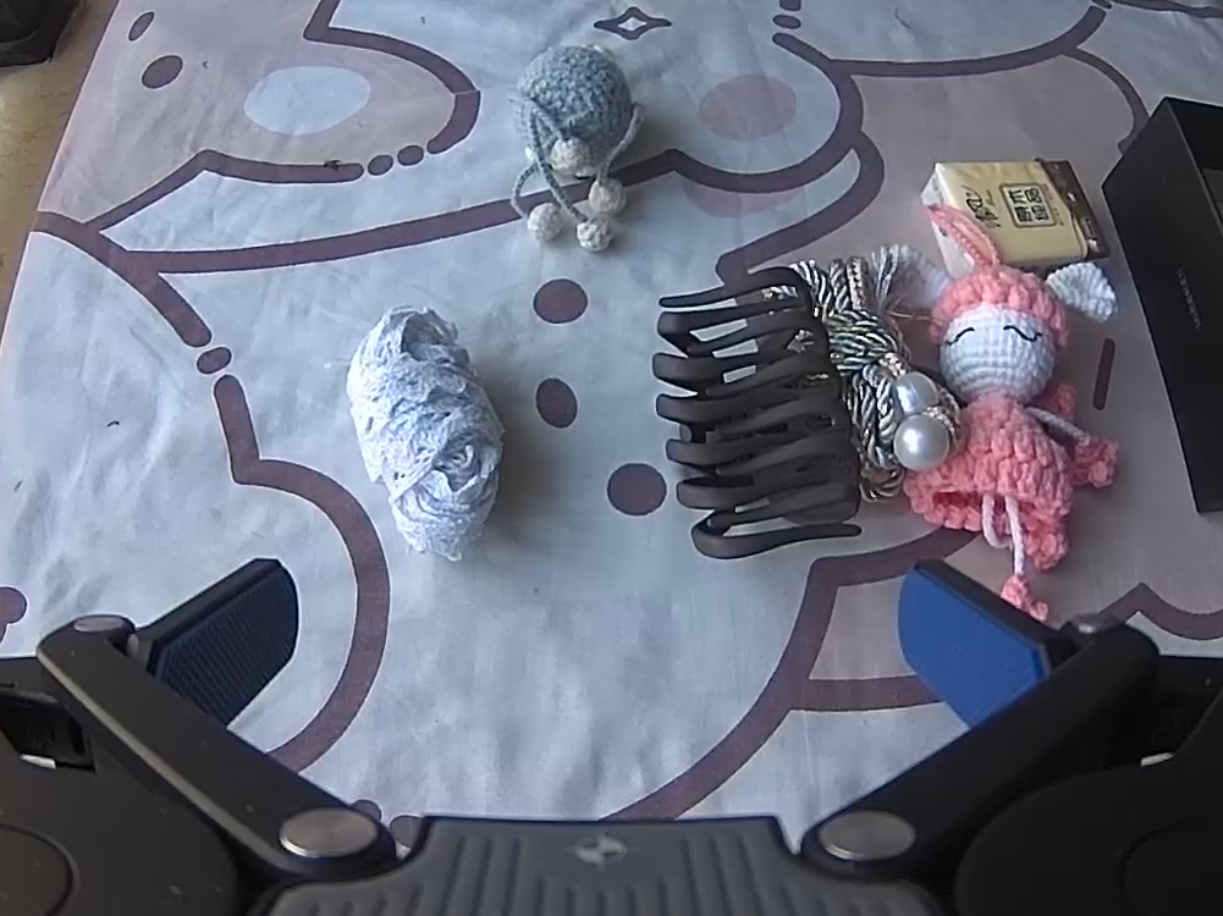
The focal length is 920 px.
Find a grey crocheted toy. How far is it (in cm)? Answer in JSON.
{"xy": [576, 106], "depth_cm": 35.9}
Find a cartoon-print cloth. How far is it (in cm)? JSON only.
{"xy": [833, 3], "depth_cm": 46.2}
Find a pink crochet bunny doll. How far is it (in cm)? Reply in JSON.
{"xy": [1017, 470], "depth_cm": 29.0}
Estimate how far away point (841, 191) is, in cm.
39.8
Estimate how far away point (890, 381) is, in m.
0.304
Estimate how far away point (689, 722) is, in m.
0.294
